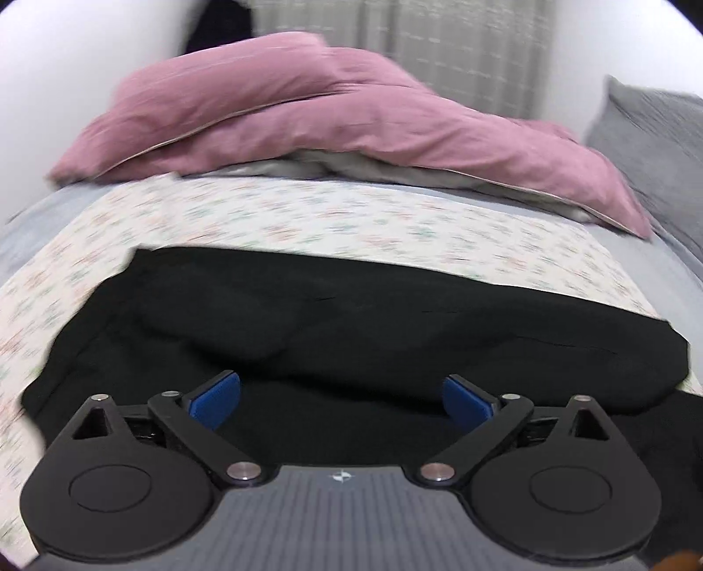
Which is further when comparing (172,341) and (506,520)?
(172,341)

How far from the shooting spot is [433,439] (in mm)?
235

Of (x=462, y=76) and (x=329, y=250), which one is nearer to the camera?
(x=329, y=250)

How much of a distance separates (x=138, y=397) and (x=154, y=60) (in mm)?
2142

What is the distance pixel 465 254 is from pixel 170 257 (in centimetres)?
42.5

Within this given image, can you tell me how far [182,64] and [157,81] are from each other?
0.083m

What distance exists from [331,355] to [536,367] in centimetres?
20.0

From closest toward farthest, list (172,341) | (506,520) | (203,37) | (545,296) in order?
(506,520), (172,341), (545,296), (203,37)

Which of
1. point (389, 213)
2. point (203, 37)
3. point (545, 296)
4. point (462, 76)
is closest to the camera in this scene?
point (545, 296)

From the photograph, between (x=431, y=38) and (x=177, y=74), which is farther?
(x=431, y=38)

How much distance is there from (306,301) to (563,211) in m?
0.772

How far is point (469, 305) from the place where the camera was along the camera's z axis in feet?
1.126

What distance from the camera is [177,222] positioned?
49.5 cm

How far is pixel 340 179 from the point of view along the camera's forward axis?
2.278 feet

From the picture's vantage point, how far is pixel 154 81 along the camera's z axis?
1.966ft

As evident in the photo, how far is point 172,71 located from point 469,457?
3.123 ft

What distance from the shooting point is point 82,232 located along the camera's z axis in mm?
464

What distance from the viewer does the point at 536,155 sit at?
688mm

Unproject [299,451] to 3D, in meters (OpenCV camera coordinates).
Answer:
(-0.033, 0.112, 0.224)

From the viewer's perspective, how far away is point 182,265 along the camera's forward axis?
35.6cm

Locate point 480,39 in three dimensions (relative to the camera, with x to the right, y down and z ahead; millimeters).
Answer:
(952, -1833, 1631)

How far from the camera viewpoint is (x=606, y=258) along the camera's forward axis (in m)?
0.568

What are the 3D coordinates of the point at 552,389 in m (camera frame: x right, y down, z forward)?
(0.195, 0.085, 0.257)
